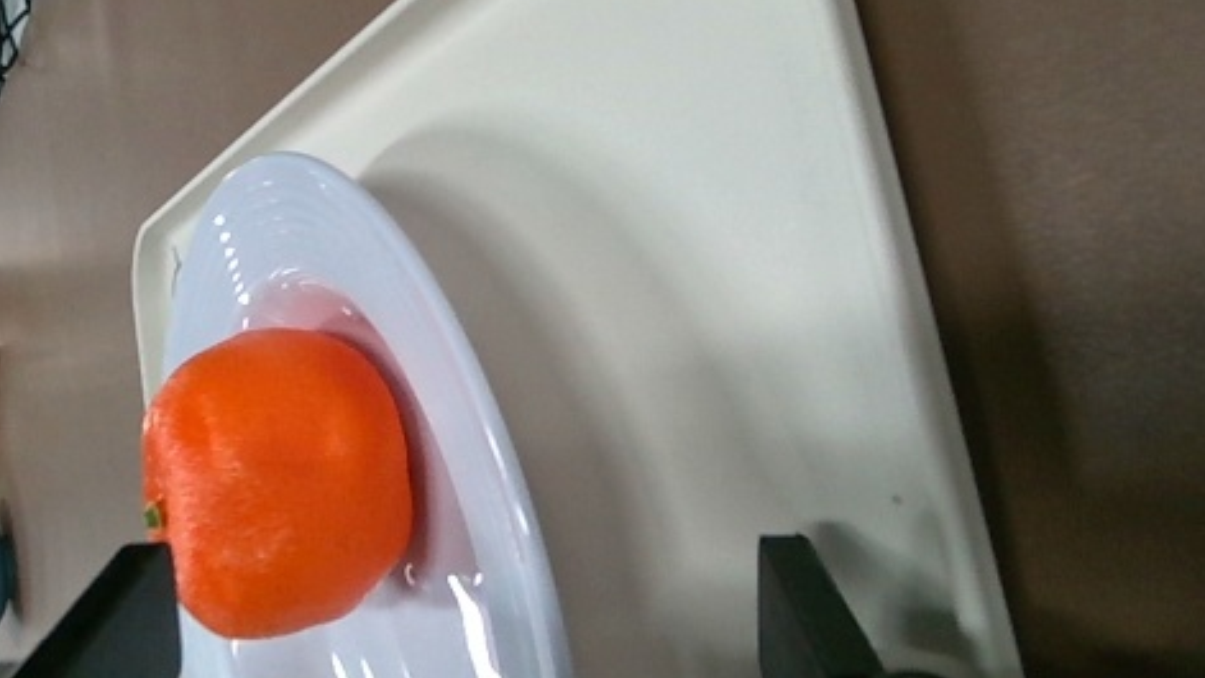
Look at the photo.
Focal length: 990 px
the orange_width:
6.0cm
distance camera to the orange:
21.3cm
